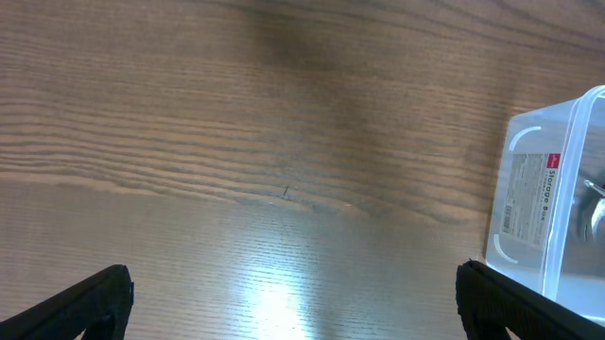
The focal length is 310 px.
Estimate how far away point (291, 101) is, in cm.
31.3
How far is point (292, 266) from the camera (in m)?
0.323
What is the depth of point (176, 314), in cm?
32.4
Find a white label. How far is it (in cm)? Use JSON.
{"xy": [534, 171], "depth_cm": 25.2}
